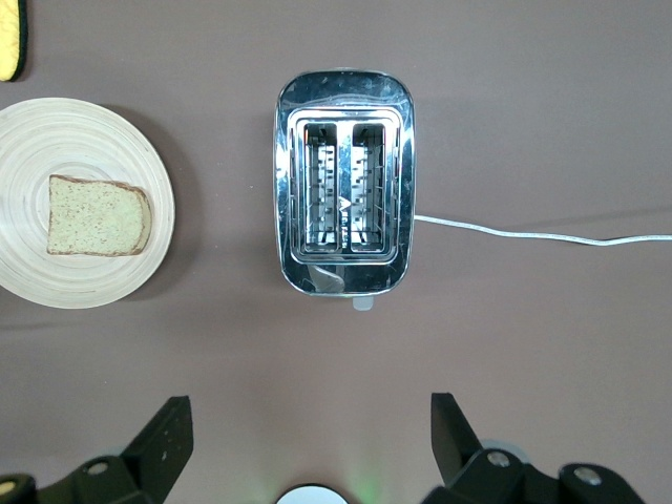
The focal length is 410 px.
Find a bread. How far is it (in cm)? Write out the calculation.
Location: (99, 217)
Edge pixels: (98, 255), (101, 180)
Apparent size = √((101 − 98)² + (255 − 180)²) = 75 px
Physical size ≈ 11.1 cm
Depth = focal length × physical size / apparent size = 410 × 11.1 / 75 = 60.7 cm
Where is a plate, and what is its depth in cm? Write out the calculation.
Location: (78, 139)
Edge pixels: (87, 102), (87, 307)
Apparent size = 307 − 102 = 205 px
Physical size ≈ 30.6 cm
Depth = focal length × physical size / apparent size = 410 × 30.6 / 205 = 61.2 cm
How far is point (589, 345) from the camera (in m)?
0.675
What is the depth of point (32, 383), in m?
0.684
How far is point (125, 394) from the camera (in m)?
0.688
